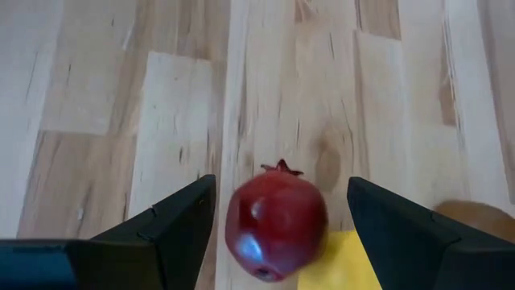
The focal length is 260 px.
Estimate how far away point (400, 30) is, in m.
0.20
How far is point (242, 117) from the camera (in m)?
0.15
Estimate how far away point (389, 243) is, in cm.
7.8
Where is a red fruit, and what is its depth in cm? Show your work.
Location: (276, 225)
Edge pixels: (236, 260), (315, 187)
Apparent span = sqrt((315 - 236)**2 + (260 - 187)**2) = 108 px
Actual span ~ 4.7 cm
Depth = focal length * actual span / apparent span = 260 * 4.7 / 108 = 11.3 cm
